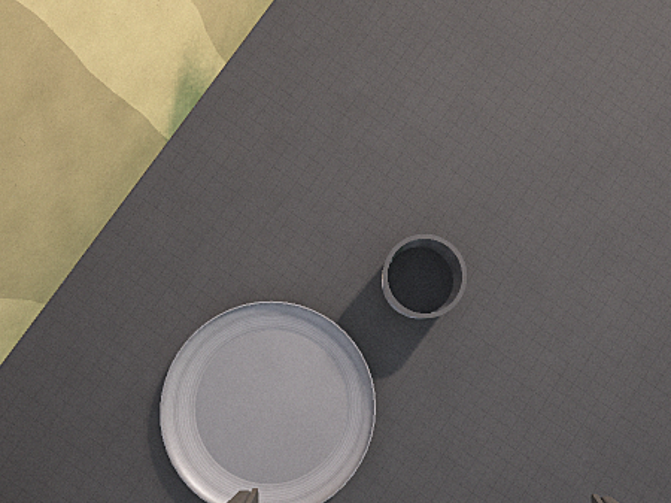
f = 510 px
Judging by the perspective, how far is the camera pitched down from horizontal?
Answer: About 81°
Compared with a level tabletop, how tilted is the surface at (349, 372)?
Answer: About 19°
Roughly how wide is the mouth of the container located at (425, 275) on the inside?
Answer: About 53 millimetres
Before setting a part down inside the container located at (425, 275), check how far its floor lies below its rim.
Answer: About 37 millimetres
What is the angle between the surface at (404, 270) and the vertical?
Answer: About 90°
